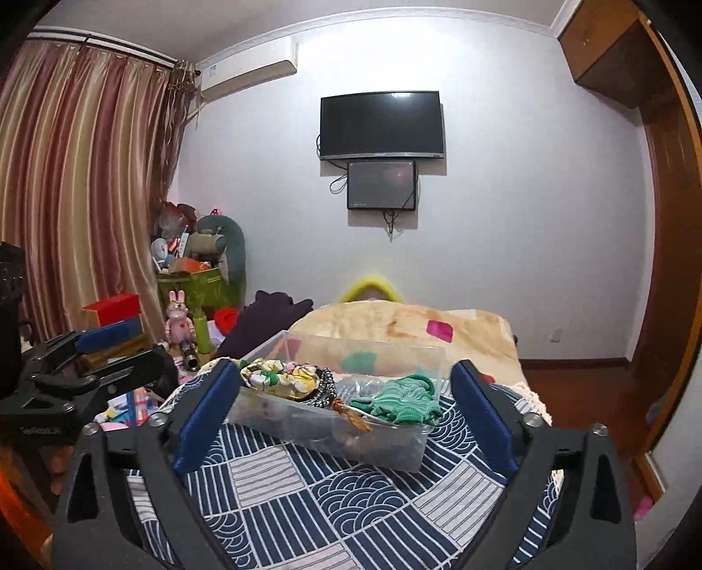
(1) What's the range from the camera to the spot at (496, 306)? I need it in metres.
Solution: 1.482
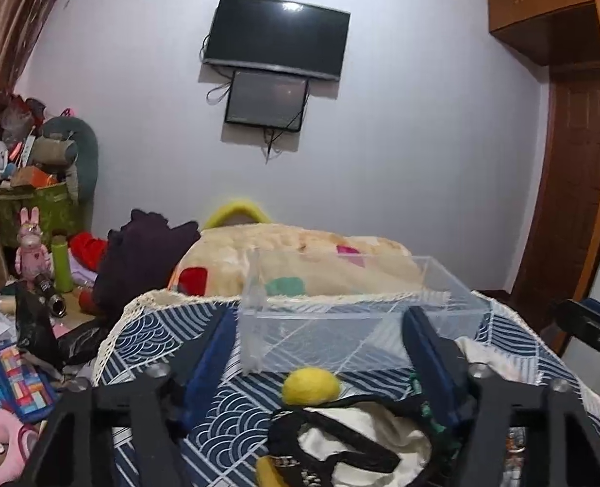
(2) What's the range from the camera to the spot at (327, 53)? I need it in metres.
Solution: 1.349
